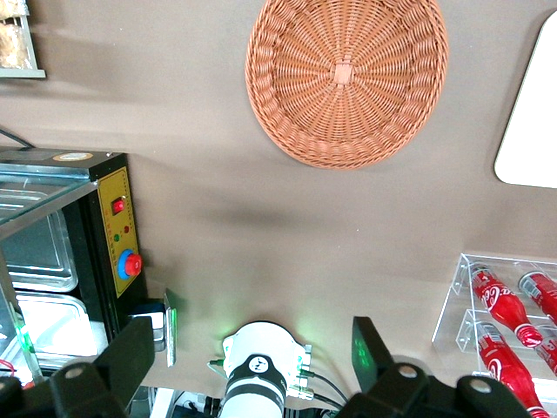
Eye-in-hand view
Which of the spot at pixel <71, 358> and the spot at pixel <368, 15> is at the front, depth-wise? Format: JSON {"result": "spot at pixel <368, 15>"}
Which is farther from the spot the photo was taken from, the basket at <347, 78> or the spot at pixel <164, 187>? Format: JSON {"result": "spot at pixel <164, 187>"}
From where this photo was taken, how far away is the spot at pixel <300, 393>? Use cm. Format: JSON {"result_cm": 76.9}
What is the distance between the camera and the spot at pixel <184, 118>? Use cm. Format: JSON {"result_cm": 59.6}
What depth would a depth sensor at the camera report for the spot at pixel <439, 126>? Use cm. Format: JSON {"result_cm": 56.3}
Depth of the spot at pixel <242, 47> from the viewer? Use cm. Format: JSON {"result_cm": 54.3}
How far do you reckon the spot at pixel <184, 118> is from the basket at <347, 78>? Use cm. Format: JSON {"result_cm": 28.8}
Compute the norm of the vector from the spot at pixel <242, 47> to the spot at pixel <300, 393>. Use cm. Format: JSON {"result_cm": 72.4}
